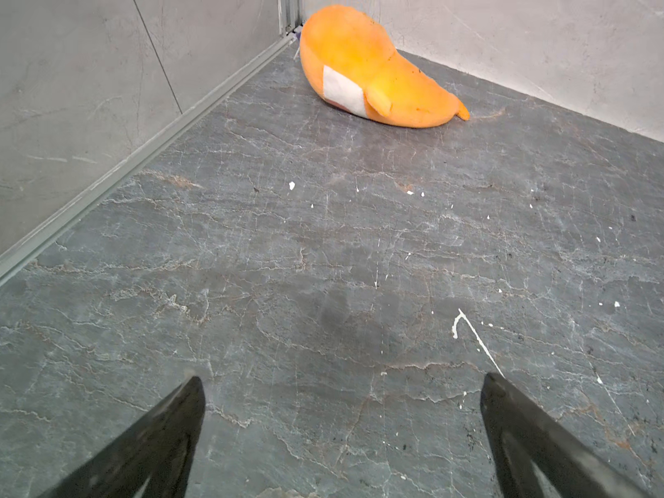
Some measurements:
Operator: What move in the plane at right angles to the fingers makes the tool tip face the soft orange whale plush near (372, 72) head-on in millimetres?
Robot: right 33 mm and up 102 mm
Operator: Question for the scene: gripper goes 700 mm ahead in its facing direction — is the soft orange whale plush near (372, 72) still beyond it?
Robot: no
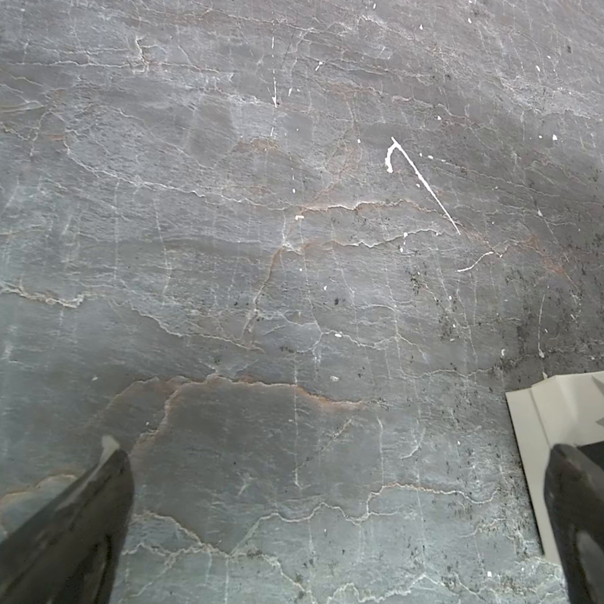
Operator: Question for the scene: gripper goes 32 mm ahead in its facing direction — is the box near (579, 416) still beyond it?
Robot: yes
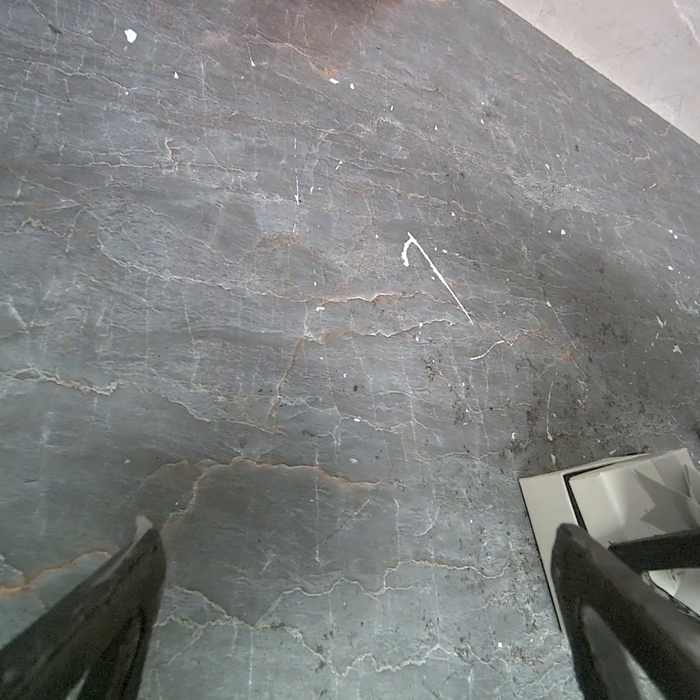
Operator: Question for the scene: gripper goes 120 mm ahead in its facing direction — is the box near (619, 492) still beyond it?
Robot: no
